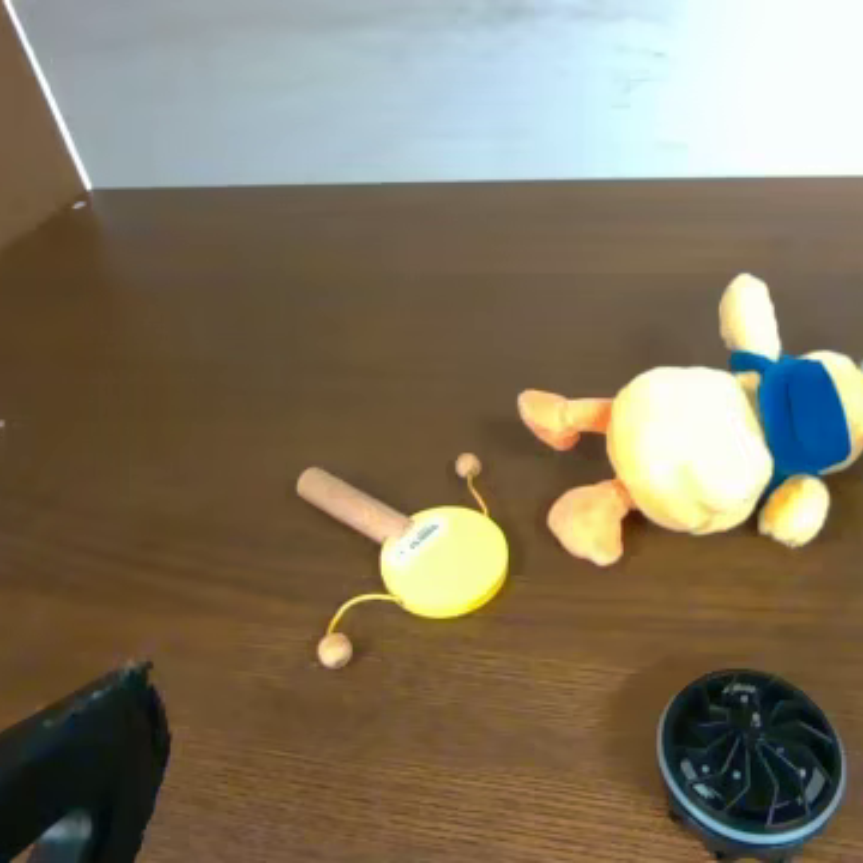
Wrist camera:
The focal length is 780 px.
- Is pulling the rattle at pixel (447, 542) to the right in the photo a way to move it away from the black ribbed wheel at pixel (751, 751)?
[a] yes [b] no
- [b] no
- For an arm entering from the left edge of the camera's view, which of the black ribbed wheel at pixel (751, 751) or the rattle at pixel (447, 542) is first in line?
[a] the black ribbed wheel [b] the rattle
- [b] the rattle
